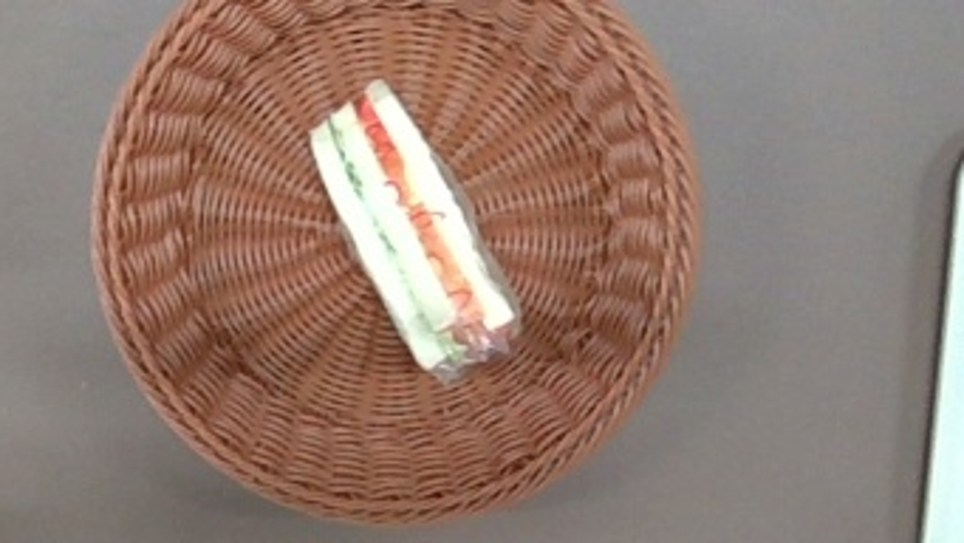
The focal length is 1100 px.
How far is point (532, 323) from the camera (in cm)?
58.1
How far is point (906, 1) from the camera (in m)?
0.542
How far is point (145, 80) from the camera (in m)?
0.512
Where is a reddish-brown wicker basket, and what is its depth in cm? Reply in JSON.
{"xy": [261, 349], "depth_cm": 59.2}
